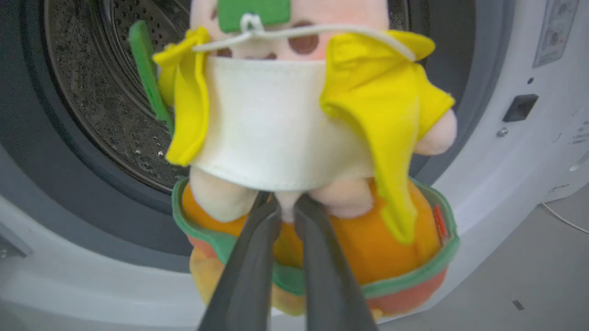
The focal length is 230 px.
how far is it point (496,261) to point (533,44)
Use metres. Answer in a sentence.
The segment joining point (496,261) and point (533,44) has a length of 0.641 metres.
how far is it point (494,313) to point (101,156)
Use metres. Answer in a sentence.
The segment joining point (494,313) and point (101,156) has a length of 0.750 metres.
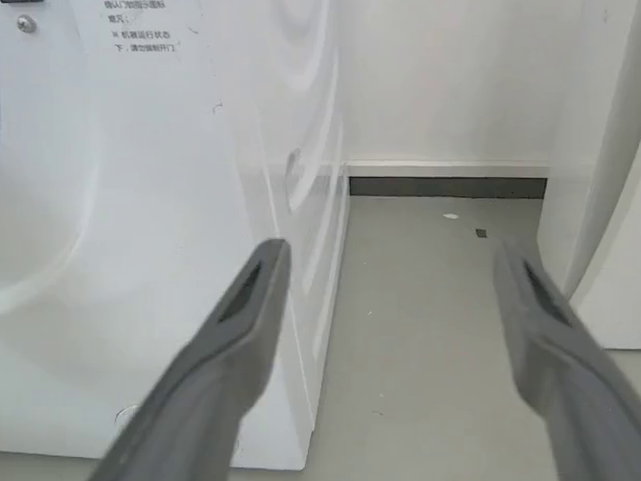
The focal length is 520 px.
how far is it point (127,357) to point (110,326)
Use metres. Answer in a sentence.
The segment joining point (127,357) and point (110,326) has a length of 0.038 metres.
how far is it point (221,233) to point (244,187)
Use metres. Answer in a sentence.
The segment joining point (221,233) and point (244,187) has a length of 0.035 metres.
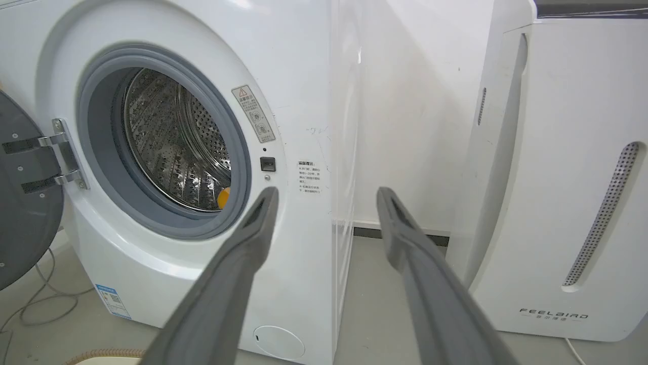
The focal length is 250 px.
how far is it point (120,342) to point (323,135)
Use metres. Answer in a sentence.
The segment joining point (120,342) and point (323,135) has a length of 0.756 metres.
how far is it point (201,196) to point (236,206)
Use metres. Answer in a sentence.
The segment joining point (201,196) and point (236,206) has a length of 0.385 metres.
